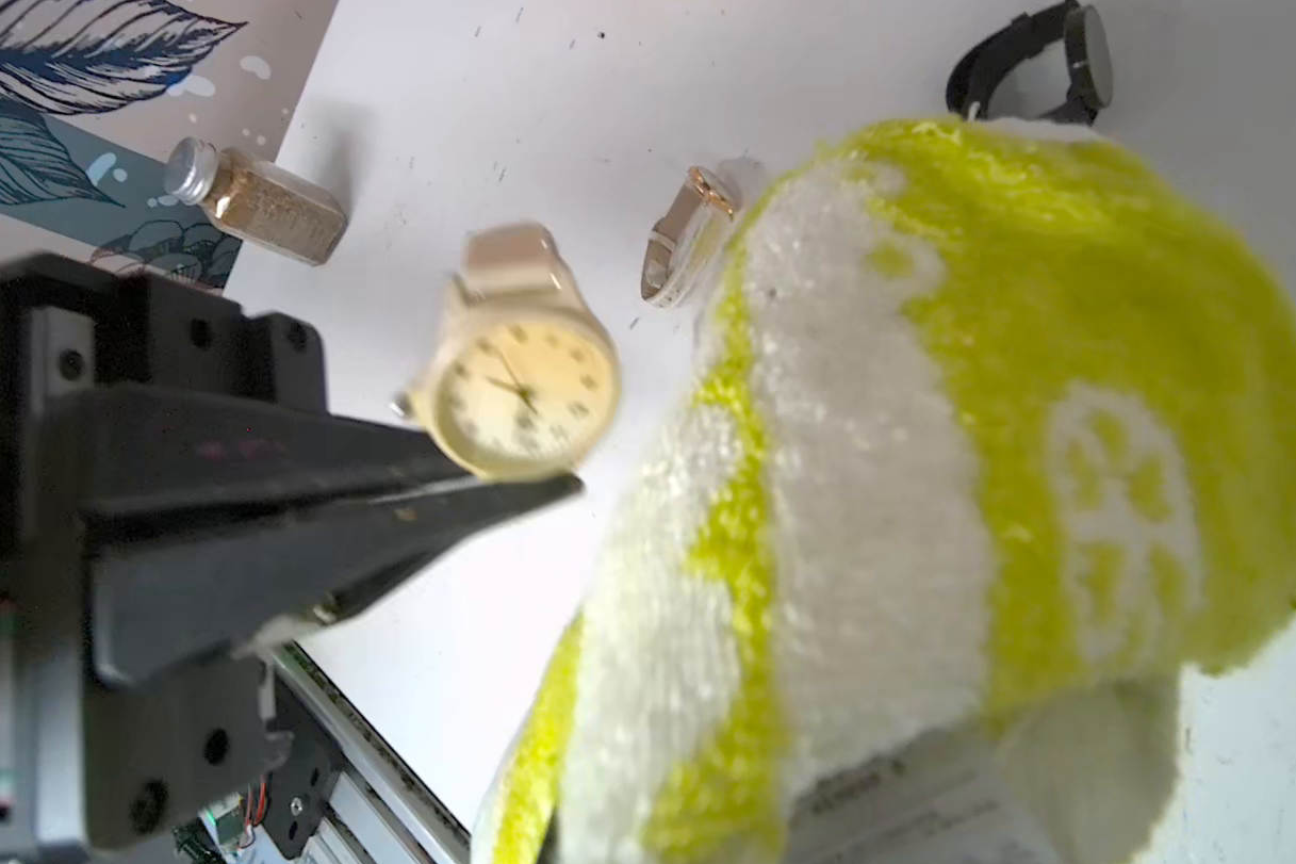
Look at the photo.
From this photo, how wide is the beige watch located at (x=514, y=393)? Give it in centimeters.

Around 3.1 centimeters.

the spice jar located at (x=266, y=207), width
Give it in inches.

Around 2.1 inches.

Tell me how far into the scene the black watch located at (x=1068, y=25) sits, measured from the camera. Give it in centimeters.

Around 29.4 centimeters.

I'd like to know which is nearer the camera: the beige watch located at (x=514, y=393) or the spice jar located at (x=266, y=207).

The beige watch.

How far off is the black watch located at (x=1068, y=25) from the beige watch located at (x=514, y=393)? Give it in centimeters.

Around 29.8 centimeters.

